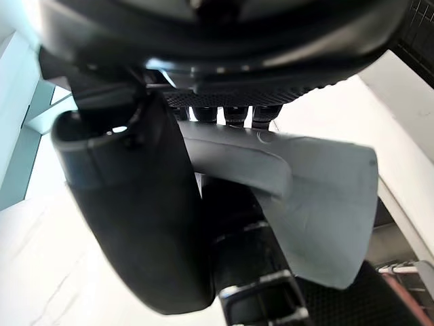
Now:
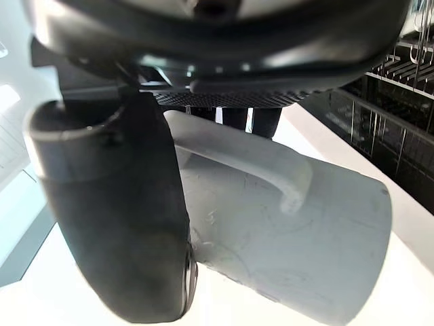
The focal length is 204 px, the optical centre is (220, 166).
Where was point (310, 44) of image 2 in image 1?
on the gripper
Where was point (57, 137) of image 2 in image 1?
moved
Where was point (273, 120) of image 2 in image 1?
on the gripper
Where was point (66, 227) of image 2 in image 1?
on the gripper
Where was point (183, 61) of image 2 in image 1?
on the gripper
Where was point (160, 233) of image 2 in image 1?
on the gripper
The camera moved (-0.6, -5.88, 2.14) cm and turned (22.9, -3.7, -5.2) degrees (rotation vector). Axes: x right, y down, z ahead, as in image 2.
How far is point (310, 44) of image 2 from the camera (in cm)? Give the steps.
Match in image 1: it moves with the camera, so can't triangulate
Estimated depth ~ 4.5 cm
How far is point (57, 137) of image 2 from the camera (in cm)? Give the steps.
Match in image 1: it moved, so can't triangulate
Estimated depth ~ 4.5 cm
